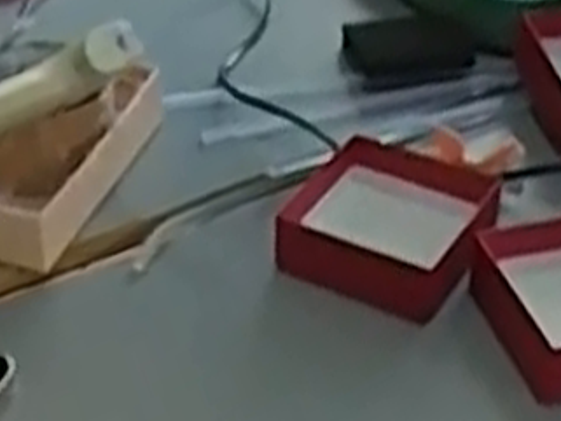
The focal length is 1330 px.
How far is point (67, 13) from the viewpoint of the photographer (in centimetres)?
96.5

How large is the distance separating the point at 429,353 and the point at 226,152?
0.205 m

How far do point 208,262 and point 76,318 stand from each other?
8.0cm

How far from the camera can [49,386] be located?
63.1 cm

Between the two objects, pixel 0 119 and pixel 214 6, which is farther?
pixel 214 6

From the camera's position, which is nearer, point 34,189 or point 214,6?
point 34,189

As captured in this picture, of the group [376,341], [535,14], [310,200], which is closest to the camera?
[376,341]

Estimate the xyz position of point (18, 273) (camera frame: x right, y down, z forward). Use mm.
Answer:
(-139, 33, 699)

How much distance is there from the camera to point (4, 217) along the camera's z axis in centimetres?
66.9

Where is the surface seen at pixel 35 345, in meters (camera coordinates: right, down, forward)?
(-0.121, 0.066, 0.653)

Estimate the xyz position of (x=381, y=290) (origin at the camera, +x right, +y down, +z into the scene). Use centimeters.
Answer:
(5.1, 4.0, 67.3)

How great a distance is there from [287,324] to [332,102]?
210 millimetres

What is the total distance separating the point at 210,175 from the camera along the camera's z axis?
768 millimetres

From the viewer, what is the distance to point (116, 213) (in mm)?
727

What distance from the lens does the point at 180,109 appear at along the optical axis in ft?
2.668

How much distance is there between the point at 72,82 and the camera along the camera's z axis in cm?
68.2

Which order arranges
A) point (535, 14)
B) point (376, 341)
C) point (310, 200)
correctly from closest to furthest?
point (376, 341) → point (310, 200) → point (535, 14)

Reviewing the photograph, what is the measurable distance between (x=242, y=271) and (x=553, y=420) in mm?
180

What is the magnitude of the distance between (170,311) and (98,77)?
12.8 centimetres

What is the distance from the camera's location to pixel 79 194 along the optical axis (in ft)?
2.271

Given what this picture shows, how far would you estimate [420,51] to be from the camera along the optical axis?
0.864m

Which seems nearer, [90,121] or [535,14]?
[90,121]

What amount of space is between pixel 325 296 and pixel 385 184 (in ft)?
0.292
